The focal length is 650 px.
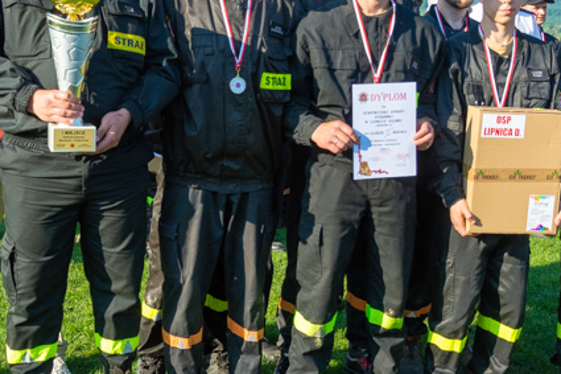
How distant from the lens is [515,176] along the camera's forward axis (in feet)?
12.2

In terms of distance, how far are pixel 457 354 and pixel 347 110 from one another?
1710 millimetres

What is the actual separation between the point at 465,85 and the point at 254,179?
1.40 meters

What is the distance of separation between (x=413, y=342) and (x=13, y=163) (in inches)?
123

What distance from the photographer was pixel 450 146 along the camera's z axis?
12.8ft

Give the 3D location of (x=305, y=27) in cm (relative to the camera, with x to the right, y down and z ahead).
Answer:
(15, -93, 373)

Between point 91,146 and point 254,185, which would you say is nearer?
point 91,146

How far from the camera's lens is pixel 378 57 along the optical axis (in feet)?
12.3

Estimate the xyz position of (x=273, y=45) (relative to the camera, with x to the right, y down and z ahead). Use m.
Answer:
(-0.04, -0.81, 3.70)

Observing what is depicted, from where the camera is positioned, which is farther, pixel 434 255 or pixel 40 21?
pixel 434 255

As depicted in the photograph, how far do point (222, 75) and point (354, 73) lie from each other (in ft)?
2.47

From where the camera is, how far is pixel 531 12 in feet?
32.0

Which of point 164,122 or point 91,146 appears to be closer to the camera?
point 91,146

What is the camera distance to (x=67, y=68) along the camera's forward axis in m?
3.03

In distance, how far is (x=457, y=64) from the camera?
391 cm

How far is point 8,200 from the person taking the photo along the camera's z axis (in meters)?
3.43

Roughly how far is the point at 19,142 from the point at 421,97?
7.48 feet

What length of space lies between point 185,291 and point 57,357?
52.6 inches

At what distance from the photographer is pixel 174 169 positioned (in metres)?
3.77

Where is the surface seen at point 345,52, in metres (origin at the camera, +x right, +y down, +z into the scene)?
(0.37, -0.77, 3.69)

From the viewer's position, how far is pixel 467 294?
406 centimetres
